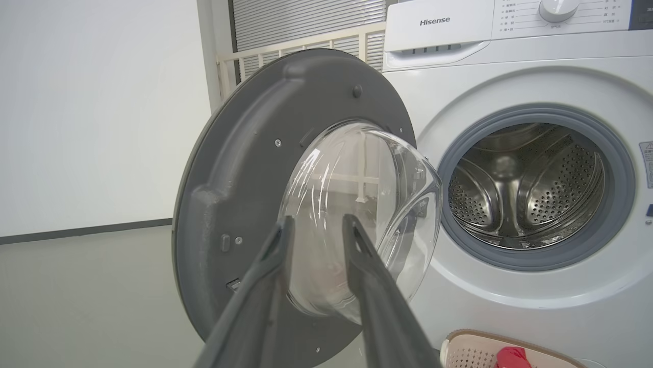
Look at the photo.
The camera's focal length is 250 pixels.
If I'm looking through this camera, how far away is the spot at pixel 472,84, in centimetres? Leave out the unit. 47.3
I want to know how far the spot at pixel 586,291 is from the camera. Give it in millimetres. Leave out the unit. 468
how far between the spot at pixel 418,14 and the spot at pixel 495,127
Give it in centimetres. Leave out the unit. 27.5
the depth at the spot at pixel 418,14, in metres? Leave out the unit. 0.492
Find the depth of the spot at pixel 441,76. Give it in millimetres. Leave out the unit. 495
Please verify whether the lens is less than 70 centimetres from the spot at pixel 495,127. Yes
